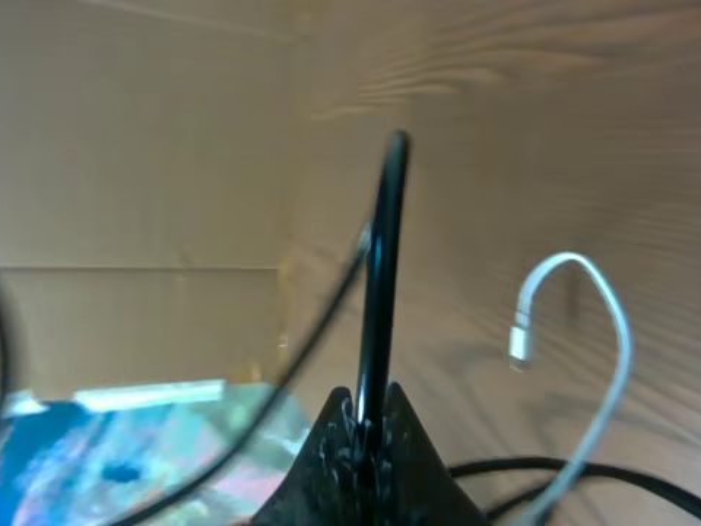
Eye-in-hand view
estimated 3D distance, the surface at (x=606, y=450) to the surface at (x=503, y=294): 11.4 cm
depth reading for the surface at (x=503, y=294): 32.6 cm
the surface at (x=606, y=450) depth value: 25.0 cm
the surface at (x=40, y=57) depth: 64.6 cm
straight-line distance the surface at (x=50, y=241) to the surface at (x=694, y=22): 77.6 cm
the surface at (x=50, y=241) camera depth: 69.7 cm
